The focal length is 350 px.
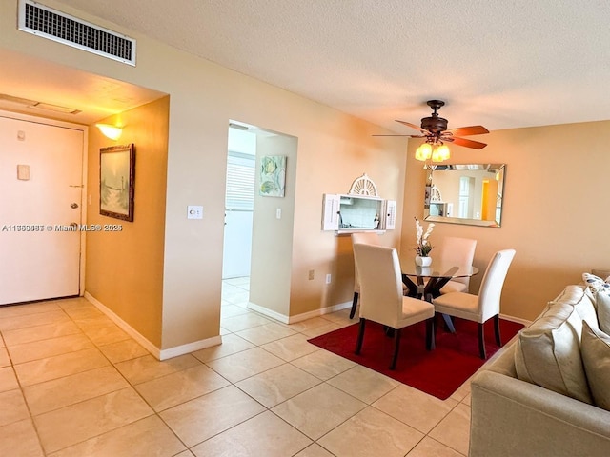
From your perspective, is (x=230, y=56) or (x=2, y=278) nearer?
(x=230, y=56)

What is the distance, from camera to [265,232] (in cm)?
401

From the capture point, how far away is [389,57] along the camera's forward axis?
255 centimetres

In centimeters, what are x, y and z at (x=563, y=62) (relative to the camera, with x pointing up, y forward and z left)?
(114, 243, -177)

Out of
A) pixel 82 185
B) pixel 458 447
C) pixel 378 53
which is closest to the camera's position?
pixel 458 447

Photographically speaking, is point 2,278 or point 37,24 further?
point 2,278

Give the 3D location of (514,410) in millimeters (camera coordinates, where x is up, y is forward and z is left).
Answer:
(-647, 1257, -742)

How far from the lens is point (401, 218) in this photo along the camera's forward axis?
17.2 ft

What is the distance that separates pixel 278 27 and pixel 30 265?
3.73m

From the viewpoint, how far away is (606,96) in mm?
3043

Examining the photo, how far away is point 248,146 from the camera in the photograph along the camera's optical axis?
5820mm

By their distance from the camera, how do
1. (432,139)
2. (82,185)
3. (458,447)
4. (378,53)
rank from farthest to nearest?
(82,185) > (432,139) > (378,53) > (458,447)

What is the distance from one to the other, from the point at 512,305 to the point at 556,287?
0.52 metres

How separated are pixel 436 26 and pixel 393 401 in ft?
7.82

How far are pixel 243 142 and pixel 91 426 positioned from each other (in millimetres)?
4531

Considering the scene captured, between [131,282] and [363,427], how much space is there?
2360mm

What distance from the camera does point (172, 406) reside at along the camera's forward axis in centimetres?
219

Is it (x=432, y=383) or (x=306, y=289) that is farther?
(x=306, y=289)

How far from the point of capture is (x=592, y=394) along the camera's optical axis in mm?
1271

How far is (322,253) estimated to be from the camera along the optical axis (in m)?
4.05

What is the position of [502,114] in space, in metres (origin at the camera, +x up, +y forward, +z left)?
(1.20, 3.73, -2.08)

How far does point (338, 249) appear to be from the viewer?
424cm

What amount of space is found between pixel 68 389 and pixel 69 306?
1988 mm
